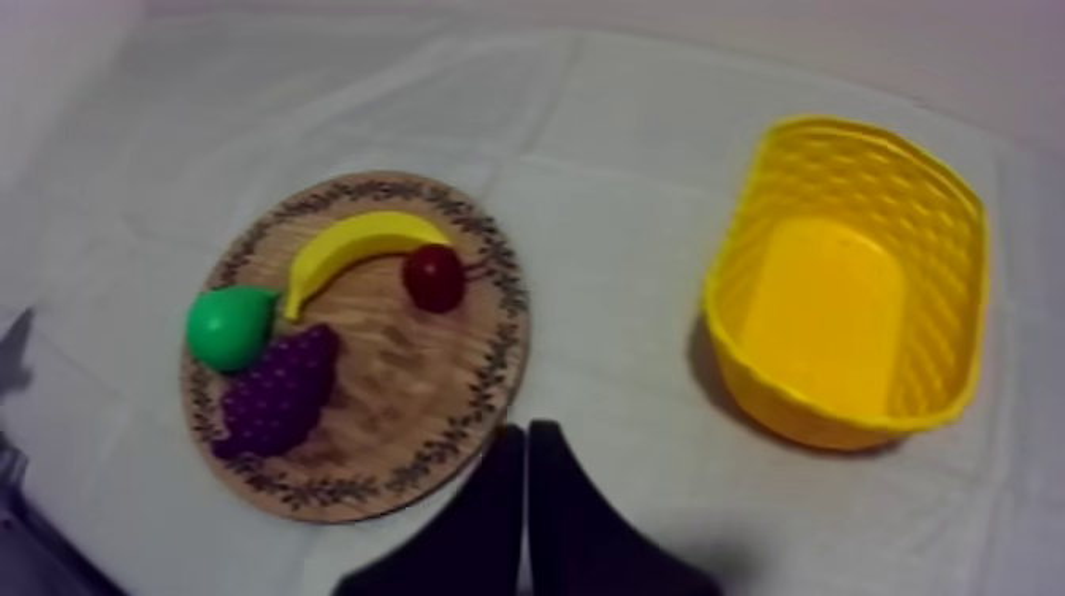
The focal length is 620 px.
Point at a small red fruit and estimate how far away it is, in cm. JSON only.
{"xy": [435, 273], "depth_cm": 44.4}
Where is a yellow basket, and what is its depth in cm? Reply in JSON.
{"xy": [848, 282], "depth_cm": 44.7}
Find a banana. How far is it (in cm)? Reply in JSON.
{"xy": [382, 232], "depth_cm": 47.5}
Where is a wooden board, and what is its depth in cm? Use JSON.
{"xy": [430, 366], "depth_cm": 45.1}
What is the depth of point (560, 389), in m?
0.43
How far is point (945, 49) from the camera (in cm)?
48.3
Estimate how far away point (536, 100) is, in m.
0.57
